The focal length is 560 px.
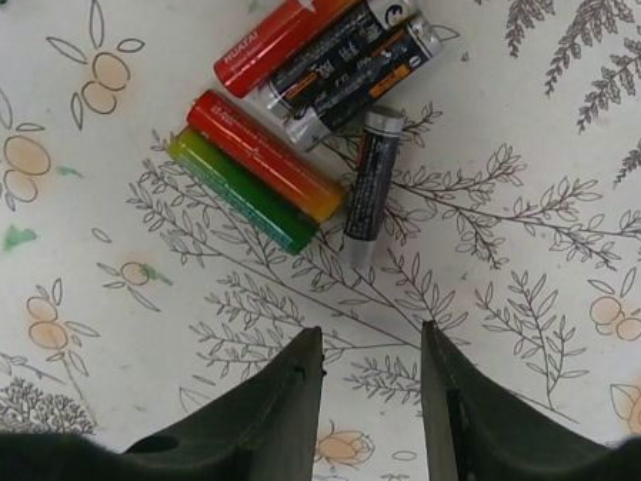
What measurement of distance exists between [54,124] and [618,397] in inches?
7.24

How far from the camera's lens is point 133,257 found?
0.565 feet

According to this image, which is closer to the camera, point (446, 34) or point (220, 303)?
point (446, 34)

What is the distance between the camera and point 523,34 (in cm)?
12.9

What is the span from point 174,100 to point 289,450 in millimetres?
96

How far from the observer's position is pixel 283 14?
0.423 ft

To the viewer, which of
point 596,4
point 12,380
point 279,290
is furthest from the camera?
point 12,380

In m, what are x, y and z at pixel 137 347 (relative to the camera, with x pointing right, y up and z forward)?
(-0.059, -0.035, 0.187)

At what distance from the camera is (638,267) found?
14.9 centimetres

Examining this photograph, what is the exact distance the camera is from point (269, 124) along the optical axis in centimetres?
14.7

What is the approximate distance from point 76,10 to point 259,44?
0.158 feet

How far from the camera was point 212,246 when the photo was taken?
0.166 metres

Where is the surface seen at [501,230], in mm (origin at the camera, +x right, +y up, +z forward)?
(50, 3, 150)

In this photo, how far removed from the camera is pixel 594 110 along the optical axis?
134 mm

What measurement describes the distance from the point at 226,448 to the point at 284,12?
96mm

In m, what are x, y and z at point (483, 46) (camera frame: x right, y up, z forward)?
(0.039, 0.046, 0.132)

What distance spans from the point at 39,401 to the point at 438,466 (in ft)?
0.519

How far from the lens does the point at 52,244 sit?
17.5 centimetres

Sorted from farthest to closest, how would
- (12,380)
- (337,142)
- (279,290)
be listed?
(12,380)
(279,290)
(337,142)

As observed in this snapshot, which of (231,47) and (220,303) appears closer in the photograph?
(231,47)

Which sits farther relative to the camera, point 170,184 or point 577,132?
point 170,184

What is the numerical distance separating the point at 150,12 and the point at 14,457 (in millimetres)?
128

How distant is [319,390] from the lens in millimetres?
142
